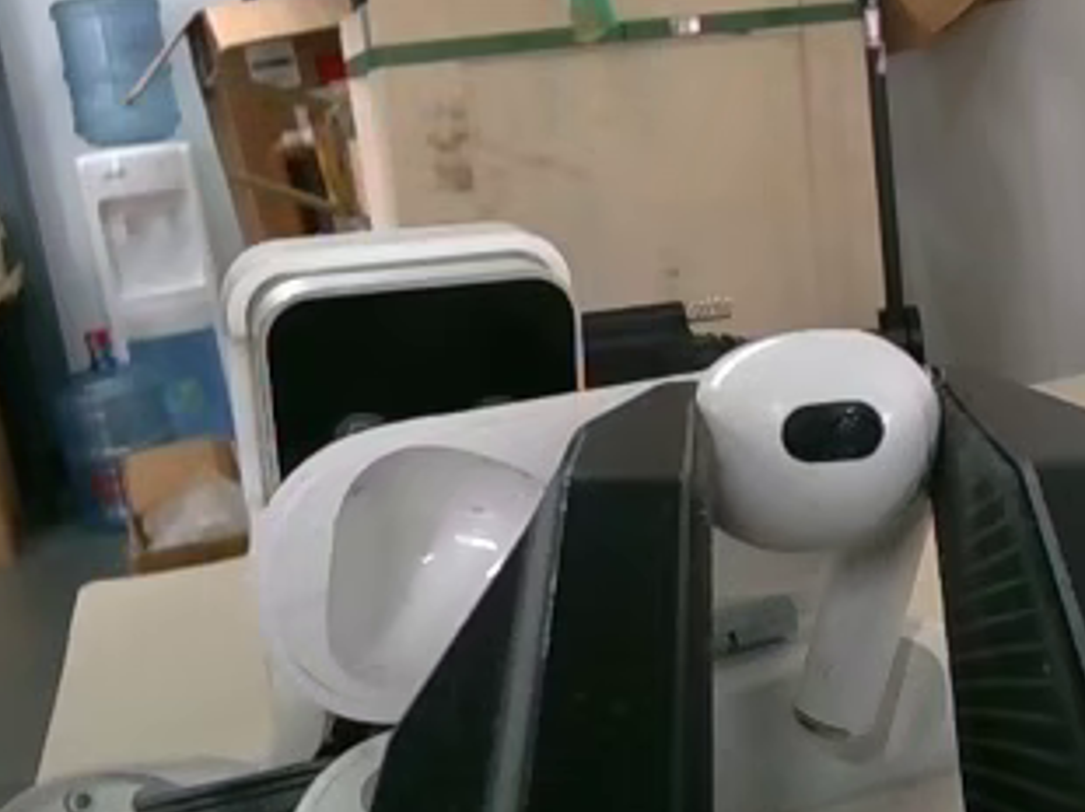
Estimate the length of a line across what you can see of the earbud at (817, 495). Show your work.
True size ≈ 3.1 cm
Opposite edges: (817, 334), (817, 729)
Size in the image = 729 - 334 = 395 px
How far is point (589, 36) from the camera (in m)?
1.08
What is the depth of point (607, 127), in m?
1.10
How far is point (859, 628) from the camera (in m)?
0.11
